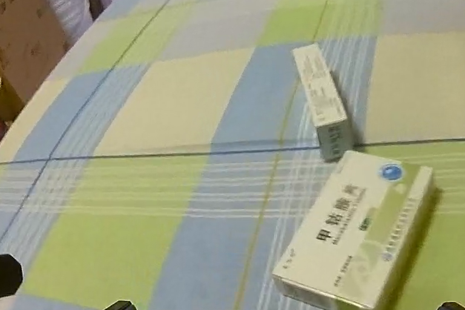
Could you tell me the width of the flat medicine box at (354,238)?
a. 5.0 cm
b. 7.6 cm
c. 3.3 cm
b. 7.6 cm

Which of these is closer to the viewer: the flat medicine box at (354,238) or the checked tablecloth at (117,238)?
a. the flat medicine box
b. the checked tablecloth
a. the flat medicine box

